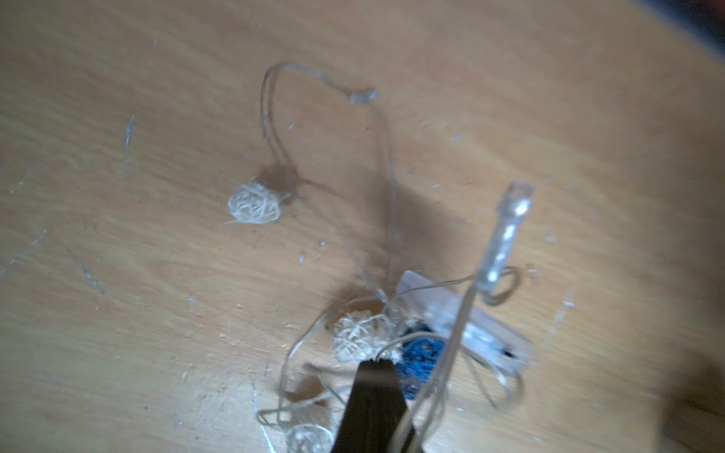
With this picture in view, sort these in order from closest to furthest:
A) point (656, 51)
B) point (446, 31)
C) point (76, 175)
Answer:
point (76, 175) < point (446, 31) < point (656, 51)

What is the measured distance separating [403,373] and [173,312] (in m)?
0.16

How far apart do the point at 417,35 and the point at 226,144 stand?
0.16m

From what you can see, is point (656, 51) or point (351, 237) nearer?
point (351, 237)

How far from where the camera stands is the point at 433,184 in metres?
0.20

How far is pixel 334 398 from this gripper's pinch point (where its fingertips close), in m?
0.11

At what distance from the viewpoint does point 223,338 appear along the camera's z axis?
0.550 feet

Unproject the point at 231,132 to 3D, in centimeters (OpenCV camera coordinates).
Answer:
(-9.4, -6.1, 17.3)

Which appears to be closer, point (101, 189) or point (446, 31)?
point (101, 189)

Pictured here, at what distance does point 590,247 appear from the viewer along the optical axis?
221 mm

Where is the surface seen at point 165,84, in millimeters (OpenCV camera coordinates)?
(-134, -89, 166)

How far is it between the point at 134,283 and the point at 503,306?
0.859ft

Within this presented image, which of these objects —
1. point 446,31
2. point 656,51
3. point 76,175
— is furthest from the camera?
point 656,51

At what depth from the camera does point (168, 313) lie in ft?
0.53

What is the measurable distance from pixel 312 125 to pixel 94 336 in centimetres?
18.5

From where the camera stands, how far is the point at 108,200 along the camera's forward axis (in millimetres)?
158

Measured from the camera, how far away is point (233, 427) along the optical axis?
16.7 cm

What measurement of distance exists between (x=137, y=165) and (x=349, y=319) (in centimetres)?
16.9

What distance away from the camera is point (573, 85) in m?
0.23

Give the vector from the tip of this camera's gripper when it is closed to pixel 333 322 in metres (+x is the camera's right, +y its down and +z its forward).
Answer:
(-0.025, 0.012, 0.085)

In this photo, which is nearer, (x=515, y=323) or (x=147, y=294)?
(x=147, y=294)

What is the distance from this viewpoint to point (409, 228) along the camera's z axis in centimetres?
19.3

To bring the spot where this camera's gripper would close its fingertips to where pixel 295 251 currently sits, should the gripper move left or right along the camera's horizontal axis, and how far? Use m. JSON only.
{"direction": "left", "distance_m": 0.052}

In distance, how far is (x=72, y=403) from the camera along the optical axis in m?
0.15

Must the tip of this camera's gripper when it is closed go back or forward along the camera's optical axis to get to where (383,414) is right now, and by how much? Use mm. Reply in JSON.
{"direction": "back", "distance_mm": 28}

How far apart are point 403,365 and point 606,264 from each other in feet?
0.65

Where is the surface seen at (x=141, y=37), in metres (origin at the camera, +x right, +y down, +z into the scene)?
(-0.148, -0.116, 0.165)
